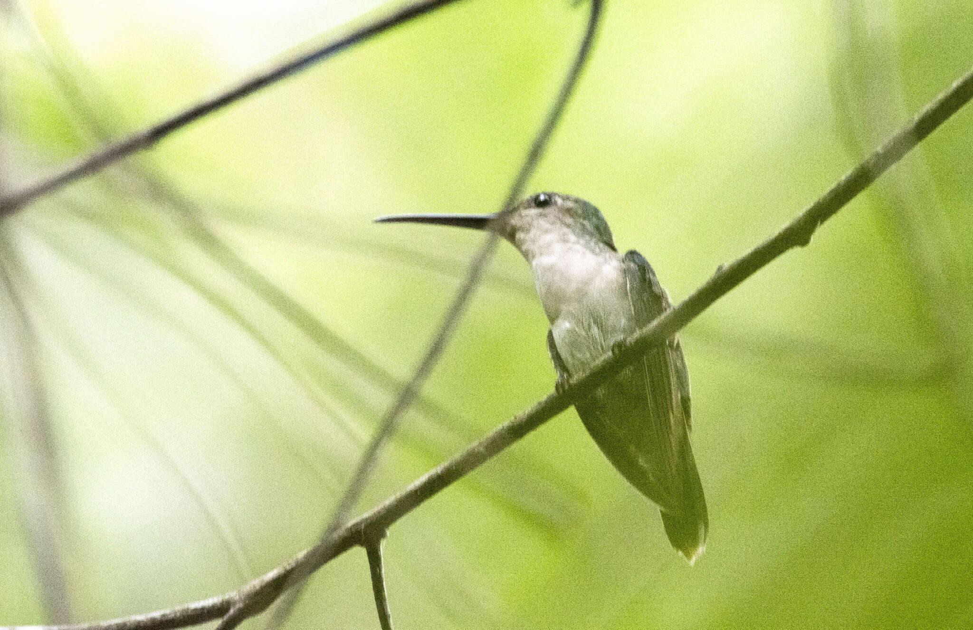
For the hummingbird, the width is 0.029 metres.
